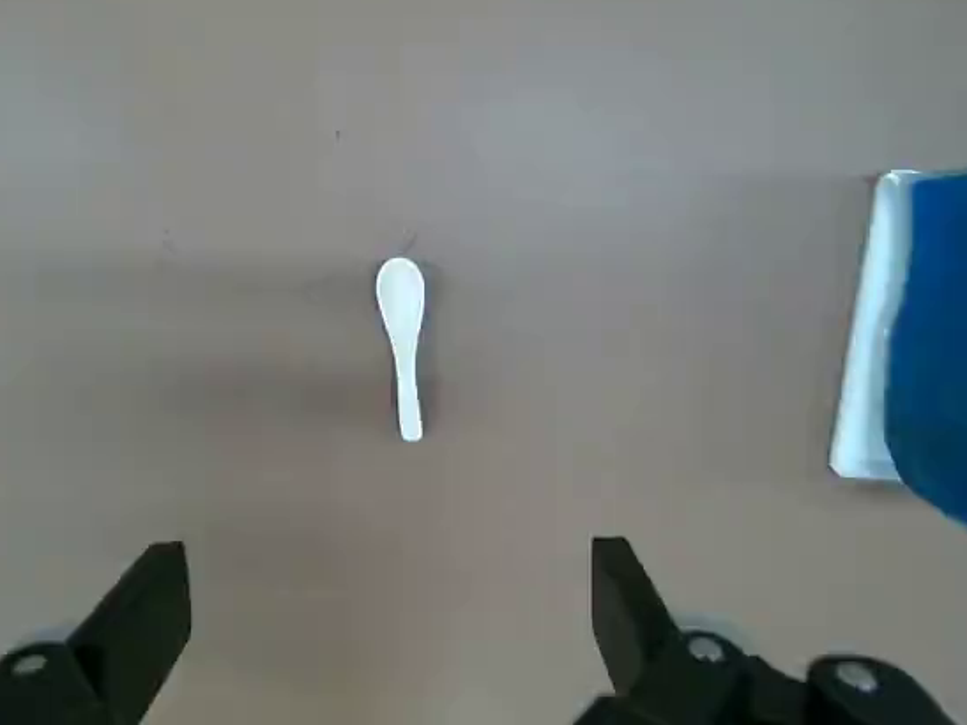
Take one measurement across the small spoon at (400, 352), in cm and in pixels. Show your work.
Actual size ~ 14.0 cm
Edges: (400, 259), (400, 432)
Apparent size = 432 - 259 = 173 px
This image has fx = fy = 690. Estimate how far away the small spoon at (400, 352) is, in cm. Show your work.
Distance = focal length * actual size / apparent size = 690 * 14.0 / 173 = 55.8 cm
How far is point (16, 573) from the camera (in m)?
0.578
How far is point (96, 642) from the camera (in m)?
0.106
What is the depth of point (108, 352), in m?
0.547
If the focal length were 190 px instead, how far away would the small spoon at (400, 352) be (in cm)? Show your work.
Distance = focal length * actual size / apparent size = 190 * 14.0 / 173 = 15.4 cm
